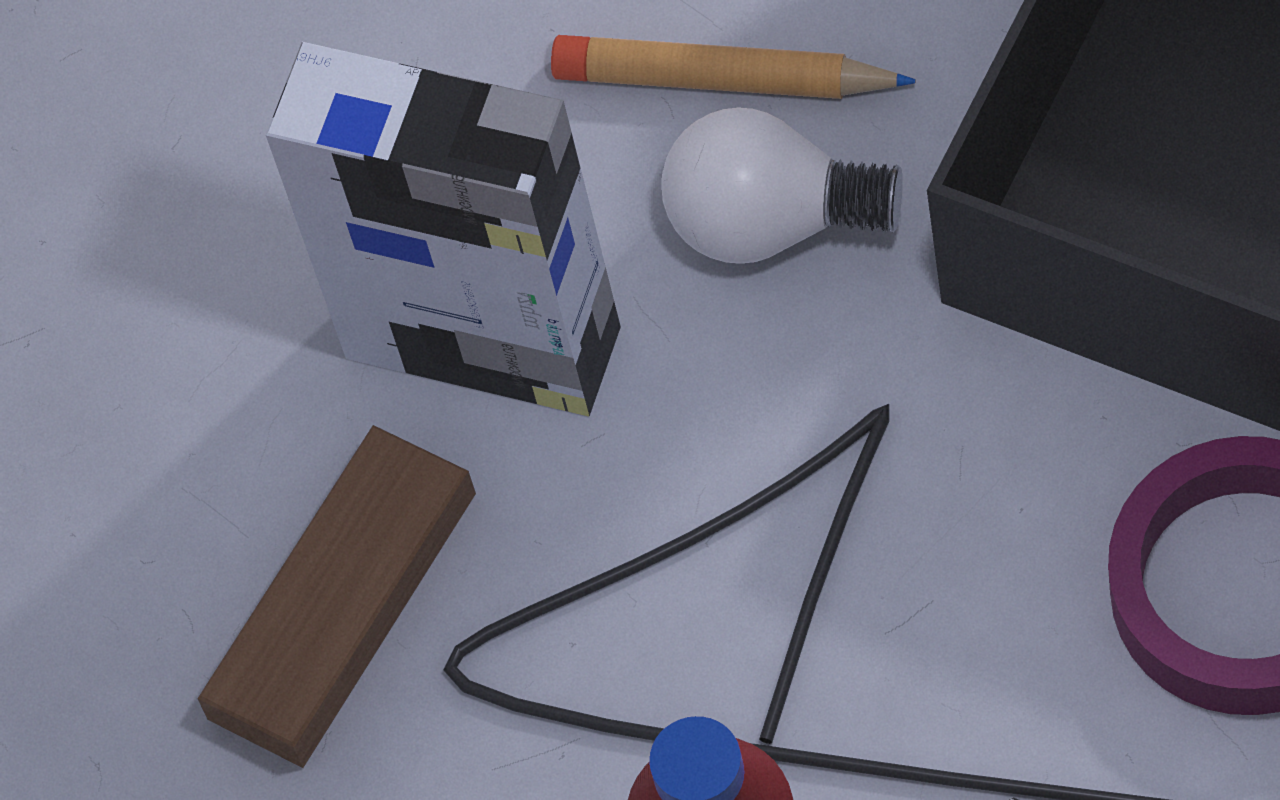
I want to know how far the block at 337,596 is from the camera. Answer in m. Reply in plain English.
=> About 1.90 meters from the camera.
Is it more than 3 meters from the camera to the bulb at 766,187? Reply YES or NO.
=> NO
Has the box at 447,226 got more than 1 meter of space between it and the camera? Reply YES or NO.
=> YES
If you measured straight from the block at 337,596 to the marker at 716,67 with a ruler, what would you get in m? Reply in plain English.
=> Close to 0.26 meters.
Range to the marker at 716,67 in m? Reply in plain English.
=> Its depth is about 1.99 meters.
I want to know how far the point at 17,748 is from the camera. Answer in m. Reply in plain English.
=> Maybe 1.91 meters.
